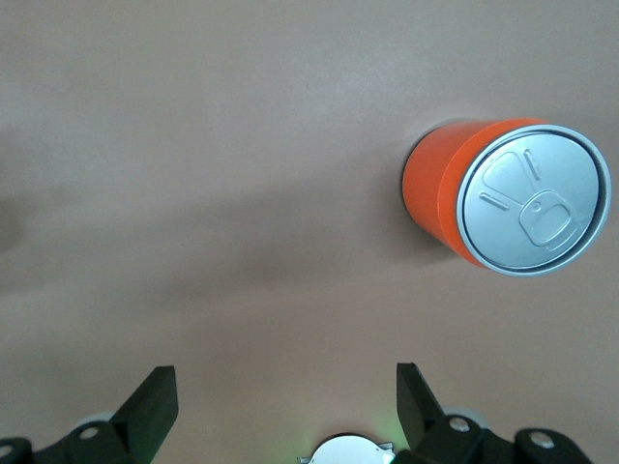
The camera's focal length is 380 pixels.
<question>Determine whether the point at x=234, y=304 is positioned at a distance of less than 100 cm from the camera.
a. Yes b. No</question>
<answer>a.</answer>
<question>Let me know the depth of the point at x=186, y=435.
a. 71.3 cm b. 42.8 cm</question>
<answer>a.</answer>
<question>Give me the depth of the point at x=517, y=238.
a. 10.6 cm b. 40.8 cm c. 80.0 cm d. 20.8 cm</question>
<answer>b.</answer>
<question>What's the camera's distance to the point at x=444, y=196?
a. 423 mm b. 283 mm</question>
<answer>a.</answer>
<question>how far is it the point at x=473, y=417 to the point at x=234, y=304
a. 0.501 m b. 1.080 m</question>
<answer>a.</answer>
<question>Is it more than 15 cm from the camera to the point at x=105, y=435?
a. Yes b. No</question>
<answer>b.</answer>
